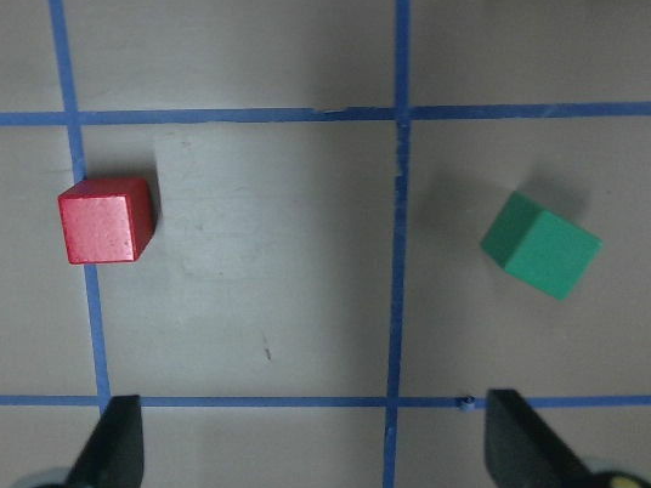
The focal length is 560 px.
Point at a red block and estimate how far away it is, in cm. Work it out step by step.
Position in the image: (105, 211)
Endpoints: (62, 222), (151, 218)
Size in the image = sqrt((151 - 62)^2 + (222 - 218)^2) = 89 px
Physical size ≈ 6.4 cm
Depth = focal length * physical size / size in the image = 560 * 6.4 / 89 = 40.3 cm
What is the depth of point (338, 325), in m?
0.452
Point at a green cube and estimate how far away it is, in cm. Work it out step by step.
Position in the image: (538, 248)
Endpoints: (521, 280), (556, 216)
Size in the image = sqrt((556 - 521)^2 + (280 - 216)^2) = 73 px
Physical size ≈ 4.8 cm
Depth = focal length * physical size / size in the image = 560 * 4.8 / 73 = 36.8 cm
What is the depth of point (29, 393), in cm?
47.6
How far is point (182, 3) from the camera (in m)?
0.387
